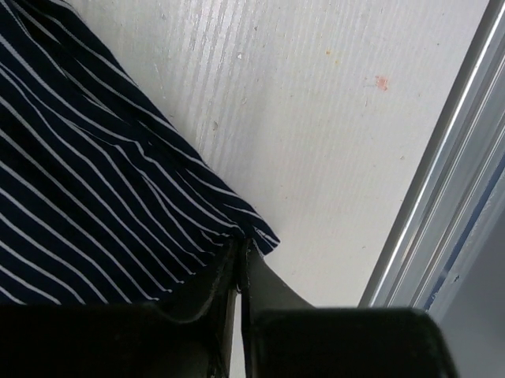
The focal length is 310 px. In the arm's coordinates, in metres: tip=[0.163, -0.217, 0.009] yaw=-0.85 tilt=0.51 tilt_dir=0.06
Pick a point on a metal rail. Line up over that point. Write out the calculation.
Metal rail: pixel (442, 189)
Spot straight below the gripper: (240, 241)
Gap right in the image: about 0.133 m
Gap up in the image: about 0.007 m
Image right, in the arm's axes = (cos(yaw), sin(yaw)) = (cos(-0.85), sin(-0.85)) = (0.660, -0.751)
Image up, in the arm's axes = (-sin(yaw), cos(yaw)) = (0.751, 0.660)
Move = gap right * image right + gap up * image up = 0.133 * (0.660, -0.751) + 0.007 * (0.751, 0.660) = (0.093, -0.095) m
Goal = tip + move = (0.163, -0.217) + (0.093, -0.095) = (0.256, -0.312) m
Length of the move = sqrt(0.093^2 + (-0.095)^2) = 0.133 m
Lined up already (within 0.02 m)? 0.133 >= 0.02, so no
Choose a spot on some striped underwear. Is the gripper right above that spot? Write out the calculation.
Striped underwear: pixel (95, 181)
Spot straight below the gripper: (240, 241)
Gap right in the image: about -0.056 m
Gap up in the image: about 0.040 m
Image right, in the arm's axes = (cos(yaw), sin(yaw)) = (cos(-0.85), sin(-0.85)) = (0.660, -0.751)
Image up, in the arm's axes = (-sin(yaw), cos(yaw)) = (0.751, 0.660)
Move = gap right * image right + gap up * image up = -0.056 * (0.660, -0.751) + 0.040 * (0.751, 0.660) = (-0.007, 0.068) m
Goal = tip + move = (0.163, -0.217) + (-0.007, 0.068) = (0.156, -0.149) m
Length of the move = sqrt((-0.007)^2 + 0.068^2) = 0.068 m
Lined up (within 0.02 m)? 0.068 >= 0.02, so no
